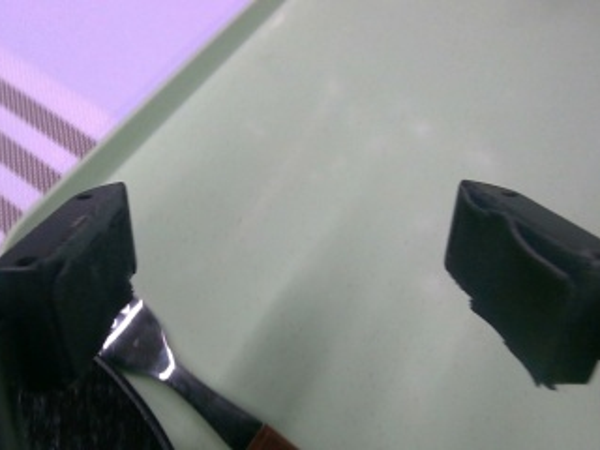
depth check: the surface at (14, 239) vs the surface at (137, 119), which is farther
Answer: It would be the surface at (137, 119).
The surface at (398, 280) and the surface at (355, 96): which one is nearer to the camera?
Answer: That would be the surface at (398, 280).
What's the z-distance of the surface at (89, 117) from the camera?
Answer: Around 19.0 centimetres.
